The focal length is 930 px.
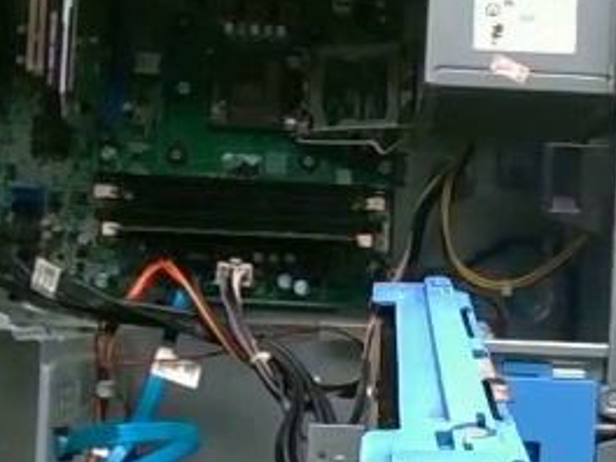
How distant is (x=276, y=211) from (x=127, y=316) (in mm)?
102

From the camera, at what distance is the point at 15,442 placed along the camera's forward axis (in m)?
0.543

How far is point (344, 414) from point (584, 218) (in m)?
0.170

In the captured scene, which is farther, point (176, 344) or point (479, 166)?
point (479, 166)

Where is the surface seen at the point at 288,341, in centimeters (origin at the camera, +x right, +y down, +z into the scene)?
(-1.1, 6.3, 52.7)

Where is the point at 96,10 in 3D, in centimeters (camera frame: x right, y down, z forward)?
(-10.9, -11.4, 50.0)

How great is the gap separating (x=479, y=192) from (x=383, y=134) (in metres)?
0.067

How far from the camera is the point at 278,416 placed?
539 mm

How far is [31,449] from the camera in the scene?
54.1cm

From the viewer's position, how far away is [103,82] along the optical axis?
518mm

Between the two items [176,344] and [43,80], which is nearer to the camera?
[176,344]

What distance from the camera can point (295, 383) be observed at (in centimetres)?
45.8

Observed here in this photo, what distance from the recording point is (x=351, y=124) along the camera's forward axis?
1.695 ft

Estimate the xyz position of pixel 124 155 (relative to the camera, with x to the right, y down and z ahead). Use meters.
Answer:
(-0.103, -0.042, 0.538)

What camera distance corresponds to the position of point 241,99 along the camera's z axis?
53.3 cm

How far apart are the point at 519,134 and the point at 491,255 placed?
0.087 metres

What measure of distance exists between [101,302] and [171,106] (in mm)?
131

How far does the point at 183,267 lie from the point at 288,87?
11.7 centimetres

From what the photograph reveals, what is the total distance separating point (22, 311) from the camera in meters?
0.541

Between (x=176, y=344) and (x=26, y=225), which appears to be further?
(x=26, y=225)

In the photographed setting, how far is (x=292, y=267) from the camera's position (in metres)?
0.521
